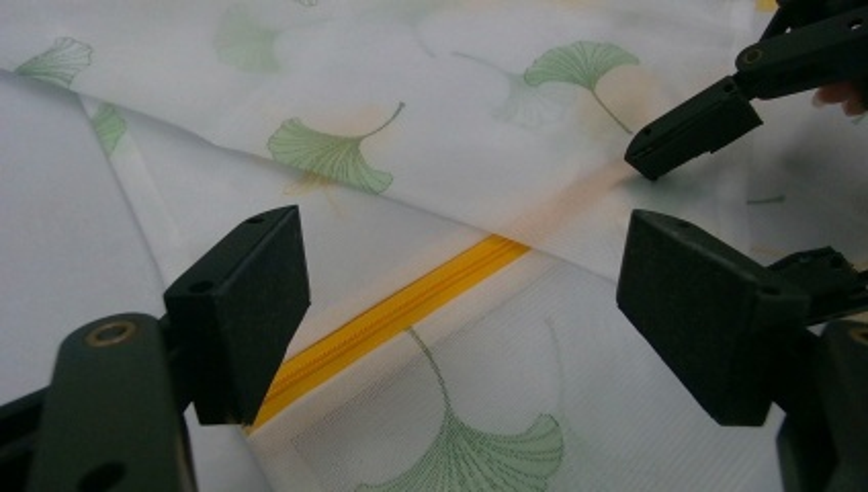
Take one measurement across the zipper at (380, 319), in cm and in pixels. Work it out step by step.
True size ≈ 1.2 cm
Edges: (372, 306), (392, 337)
Size in pixels = √((392 - 372)² + (337 - 306)²) = 37 px
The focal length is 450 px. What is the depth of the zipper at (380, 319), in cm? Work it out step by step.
Depth = focal length · true size / size in pixels = 450 · 1.2 / 37 = 14.6 cm
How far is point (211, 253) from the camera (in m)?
0.08
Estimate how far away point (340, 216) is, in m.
0.16
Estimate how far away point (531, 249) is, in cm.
15.7
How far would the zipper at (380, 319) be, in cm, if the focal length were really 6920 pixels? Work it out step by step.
Depth = focal length · true size / size in pixels = 6920 · 1.2 / 37 = 224.4 cm
